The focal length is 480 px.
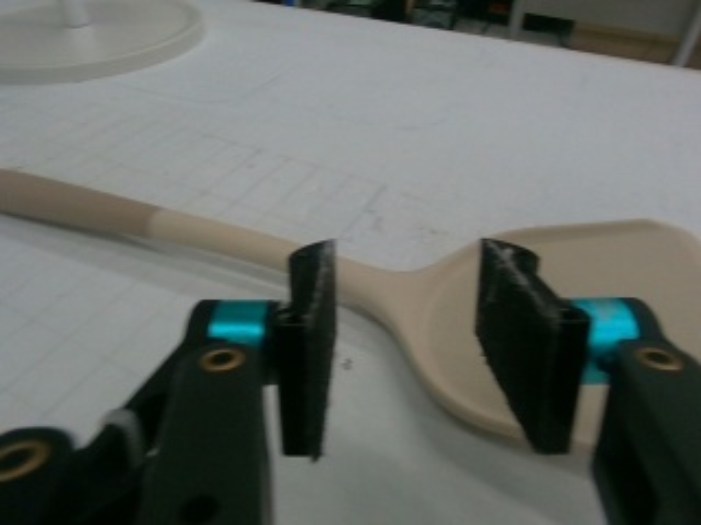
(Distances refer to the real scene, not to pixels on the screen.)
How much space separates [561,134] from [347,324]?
7.79 inches

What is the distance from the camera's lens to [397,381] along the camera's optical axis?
158 mm

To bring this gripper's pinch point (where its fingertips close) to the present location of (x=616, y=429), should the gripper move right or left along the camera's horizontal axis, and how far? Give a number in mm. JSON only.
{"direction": "right", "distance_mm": 27}

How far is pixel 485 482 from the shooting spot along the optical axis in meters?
0.133

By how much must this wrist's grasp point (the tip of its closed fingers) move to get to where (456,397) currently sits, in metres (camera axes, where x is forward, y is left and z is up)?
(0.032, -0.022, -0.035)

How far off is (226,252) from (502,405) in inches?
4.66

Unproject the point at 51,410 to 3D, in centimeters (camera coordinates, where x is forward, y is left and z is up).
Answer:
(15.0, 9.4, -4.6)

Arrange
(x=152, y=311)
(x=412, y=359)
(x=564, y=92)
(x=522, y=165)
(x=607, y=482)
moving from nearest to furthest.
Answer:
(x=607, y=482)
(x=412, y=359)
(x=152, y=311)
(x=522, y=165)
(x=564, y=92)

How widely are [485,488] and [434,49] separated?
1.200ft

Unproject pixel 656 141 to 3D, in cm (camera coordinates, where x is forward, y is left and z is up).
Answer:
(28.0, -18.3, 7.3)

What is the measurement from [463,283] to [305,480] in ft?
0.293

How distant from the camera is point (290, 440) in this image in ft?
0.252

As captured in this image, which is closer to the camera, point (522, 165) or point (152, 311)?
point (152, 311)

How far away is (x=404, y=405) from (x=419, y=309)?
35 millimetres

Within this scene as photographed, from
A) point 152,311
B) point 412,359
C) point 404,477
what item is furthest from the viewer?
point 152,311

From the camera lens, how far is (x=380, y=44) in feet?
1.336

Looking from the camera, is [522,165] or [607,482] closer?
[607,482]

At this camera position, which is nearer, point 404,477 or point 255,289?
point 404,477

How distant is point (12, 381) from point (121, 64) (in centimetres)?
27.9

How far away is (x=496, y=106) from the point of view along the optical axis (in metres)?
0.316

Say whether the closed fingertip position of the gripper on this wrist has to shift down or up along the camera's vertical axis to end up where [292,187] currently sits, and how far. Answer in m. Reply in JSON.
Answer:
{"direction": "up", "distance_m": 0.045}

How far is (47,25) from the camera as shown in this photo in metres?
0.417

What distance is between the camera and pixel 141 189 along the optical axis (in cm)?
24.2

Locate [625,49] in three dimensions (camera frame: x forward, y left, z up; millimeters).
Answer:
(1983, -1167, 907)

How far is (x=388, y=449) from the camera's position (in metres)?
0.140

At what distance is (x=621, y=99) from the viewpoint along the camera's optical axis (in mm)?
327

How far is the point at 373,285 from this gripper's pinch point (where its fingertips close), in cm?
6.3
